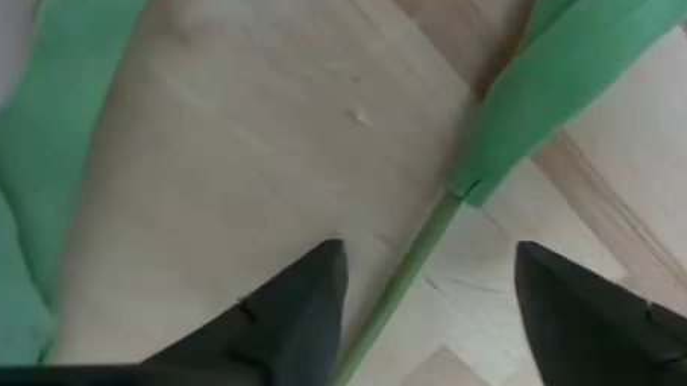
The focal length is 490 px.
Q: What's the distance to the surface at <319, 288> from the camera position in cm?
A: 8.3
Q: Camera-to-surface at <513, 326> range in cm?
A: 12.5
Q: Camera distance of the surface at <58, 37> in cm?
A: 8.6
